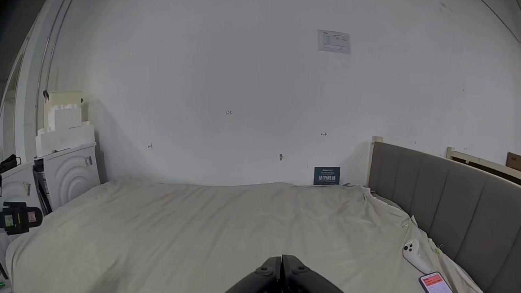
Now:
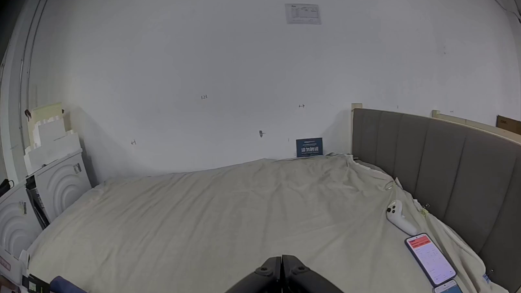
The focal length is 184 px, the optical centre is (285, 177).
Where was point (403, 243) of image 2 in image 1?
[418, 281]
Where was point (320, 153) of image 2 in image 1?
[336, 182]
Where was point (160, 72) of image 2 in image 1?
[187, 81]
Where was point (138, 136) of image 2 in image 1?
[156, 141]
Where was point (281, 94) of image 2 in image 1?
[305, 120]
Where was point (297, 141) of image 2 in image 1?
[316, 168]
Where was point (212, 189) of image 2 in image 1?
[229, 208]
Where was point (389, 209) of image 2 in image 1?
[406, 247]
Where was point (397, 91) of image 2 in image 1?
[416, 127]
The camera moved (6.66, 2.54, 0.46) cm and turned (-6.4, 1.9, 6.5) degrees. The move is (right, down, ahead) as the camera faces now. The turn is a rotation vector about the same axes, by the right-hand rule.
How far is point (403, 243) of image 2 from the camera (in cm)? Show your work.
Same point in image 1: (418, 281)
Lens distortion: too large to triangulate
Estimated depth ≈ 40.6 cm
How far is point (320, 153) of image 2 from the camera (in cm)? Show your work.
Same point in image 1: (336, 182)
Lens distortion: small
Without the rotation = (336, 182) rotated by (6.4, -1.9, -6.5) degrees = (329, 156)
Disparity in x = 329 − 320 = 9 px, too small to triangulate
Estimated depth ≈ 123.0 cm
